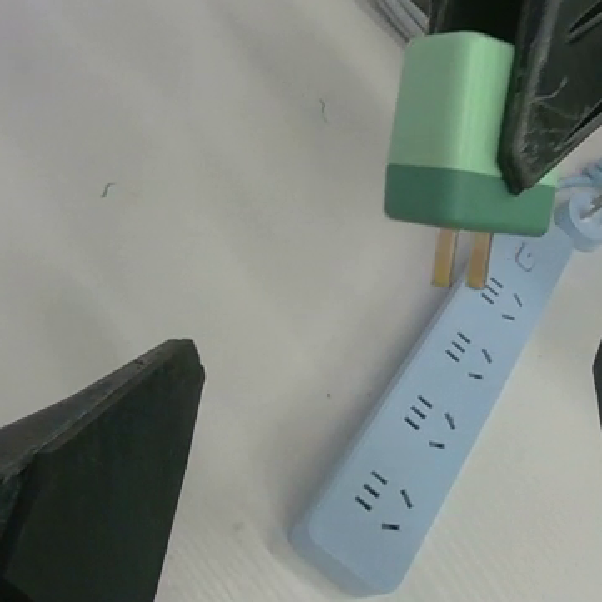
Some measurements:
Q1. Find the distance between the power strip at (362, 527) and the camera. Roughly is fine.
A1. 27 centimetres

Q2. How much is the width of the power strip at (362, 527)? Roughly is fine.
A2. 4 centimetres

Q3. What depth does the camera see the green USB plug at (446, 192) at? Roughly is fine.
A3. 16 centimetres

